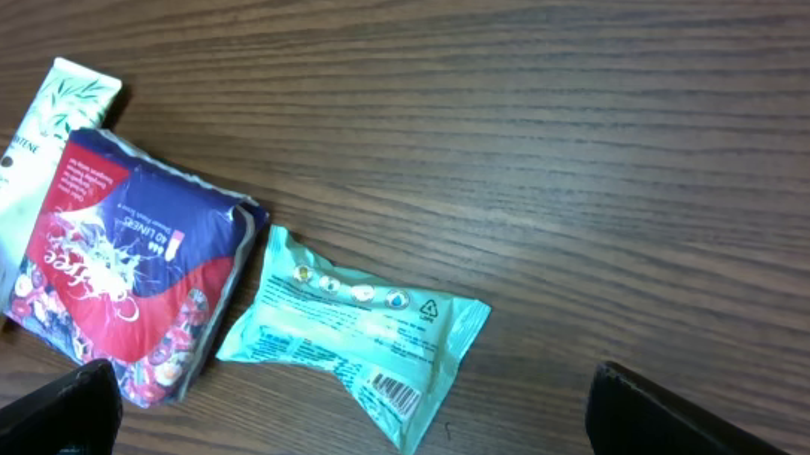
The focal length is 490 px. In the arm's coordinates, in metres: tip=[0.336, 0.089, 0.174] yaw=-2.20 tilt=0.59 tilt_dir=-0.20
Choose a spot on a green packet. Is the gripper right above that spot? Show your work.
Green packet: at (333, 321)
Spot straight below the gripper: (436, 309)
Offset right in the image ≈ -0.053 m
Offset up in the image ≈ -0.007 m
Image right, in the arm's axes = (cos(yaw), sin(yaw)) = (cos(-2.20), sin(-2.20)) = (-0.589, -0.808)
Image up, in the arm's axes = (-sin(yaw), cos(yaw)) = (0.808, -0.589)
Move = offset right × image right + offset up × image up = -0.053 × (-0.589, -0.808) + (-0.007) × (0.808, -0.589) = (0.026, 0.047) m
Target = tip + move = (0.336, 0.089) + (0.026, 0.047) = (0.362, 0.136) m
Length of the move = √(0.026² + 0.047²) = 0.054 m
Lined up (within 0.02 m)? 0.054 ≥ 0.02, so no
